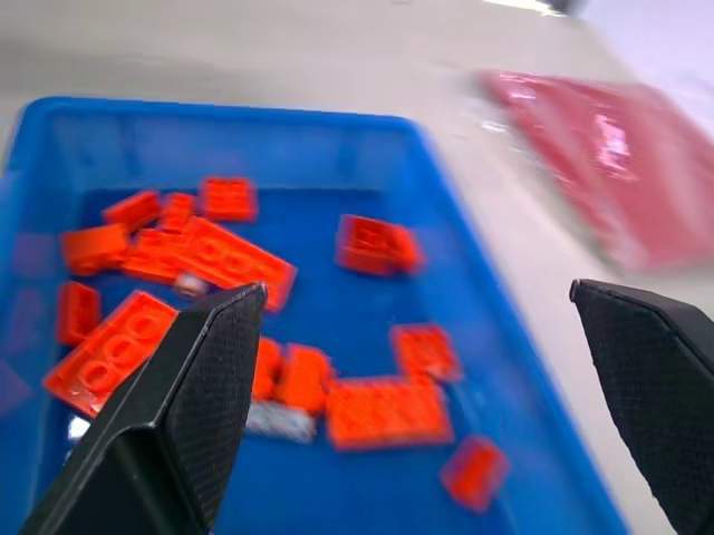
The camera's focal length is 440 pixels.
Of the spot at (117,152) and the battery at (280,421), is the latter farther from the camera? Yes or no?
no
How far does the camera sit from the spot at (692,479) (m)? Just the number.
0.066
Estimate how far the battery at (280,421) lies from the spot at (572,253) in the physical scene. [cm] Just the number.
27.4
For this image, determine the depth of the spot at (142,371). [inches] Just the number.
2.5
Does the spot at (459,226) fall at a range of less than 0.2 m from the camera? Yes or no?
no
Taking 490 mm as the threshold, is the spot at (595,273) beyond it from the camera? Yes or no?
no
